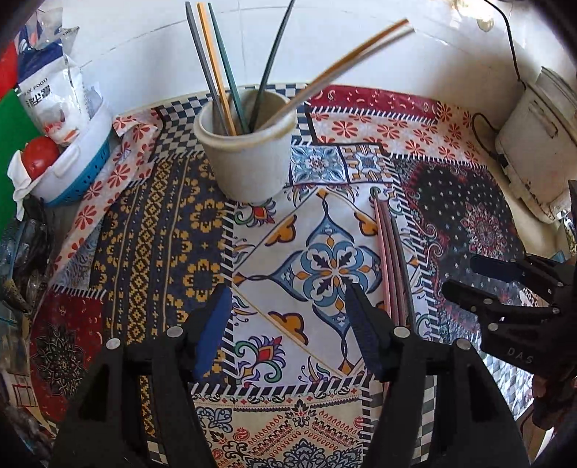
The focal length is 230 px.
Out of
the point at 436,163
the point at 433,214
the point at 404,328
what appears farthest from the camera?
the point at 436,163

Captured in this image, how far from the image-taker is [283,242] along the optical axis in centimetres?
21.9

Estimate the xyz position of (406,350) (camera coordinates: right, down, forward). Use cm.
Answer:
(4.1, 4.1, 6.2)

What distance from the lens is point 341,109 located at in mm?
314

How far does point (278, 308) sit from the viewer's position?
0.627 feet

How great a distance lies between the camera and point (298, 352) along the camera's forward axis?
174 mm

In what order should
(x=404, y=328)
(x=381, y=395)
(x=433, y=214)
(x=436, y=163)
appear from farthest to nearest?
1. (x=436, y=163)
2. (x=433, y=214)
3. (x=381, y=395)
4. (x=404, y=328)

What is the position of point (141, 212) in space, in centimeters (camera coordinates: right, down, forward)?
(-17.9, -2.6, 23.0)

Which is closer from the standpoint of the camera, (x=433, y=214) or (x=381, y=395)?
(x=381, y=395)

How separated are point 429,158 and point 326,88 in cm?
19.0

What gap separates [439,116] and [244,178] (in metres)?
0.382

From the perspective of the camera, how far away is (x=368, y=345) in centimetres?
7.7

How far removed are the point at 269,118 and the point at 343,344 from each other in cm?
22.4

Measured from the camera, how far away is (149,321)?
0.178 meters

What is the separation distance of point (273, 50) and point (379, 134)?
8.08 inches

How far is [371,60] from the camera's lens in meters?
0.244

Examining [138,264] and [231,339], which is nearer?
[231,339]

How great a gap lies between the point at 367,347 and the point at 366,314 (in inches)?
0.56

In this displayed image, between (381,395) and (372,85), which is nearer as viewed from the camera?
(381,395)

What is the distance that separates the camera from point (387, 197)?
0.247 m

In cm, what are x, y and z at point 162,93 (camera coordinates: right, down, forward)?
(-20.1, -22.2, 26.3)

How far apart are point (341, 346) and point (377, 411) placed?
0.261 ft

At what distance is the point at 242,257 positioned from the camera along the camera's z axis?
0.689 ft
